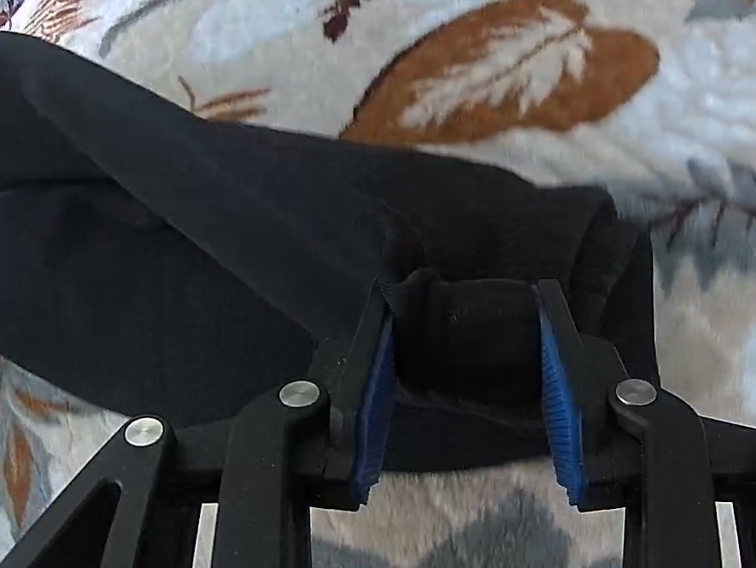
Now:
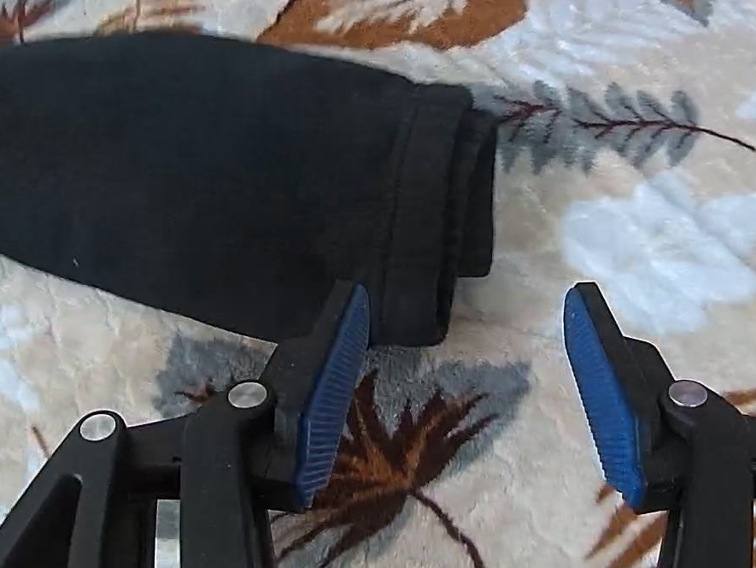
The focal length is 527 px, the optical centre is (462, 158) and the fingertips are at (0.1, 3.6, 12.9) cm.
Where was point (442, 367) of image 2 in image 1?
[595, 564]
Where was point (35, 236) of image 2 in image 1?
[109, 374]
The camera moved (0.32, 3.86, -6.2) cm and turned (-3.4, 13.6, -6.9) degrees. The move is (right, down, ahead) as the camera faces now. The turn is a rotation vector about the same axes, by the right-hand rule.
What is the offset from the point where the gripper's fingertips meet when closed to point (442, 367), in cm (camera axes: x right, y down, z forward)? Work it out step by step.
Same point in image 1: (595, 564)
Lens distortion: too large to triangulate
Depth by eye ≈ 20.0 cm
Right of the camera ≈ -0.8 cm
Down from the camera ≈ 8.4 cm
Offset = (right, down, depth) - fingertips = (-0.8, 8.4, 20.0) - (0.1, 3.6, 12.9) = (-0.9, 4.8, 7.1) cm
Is that point where the fingertips would close? no
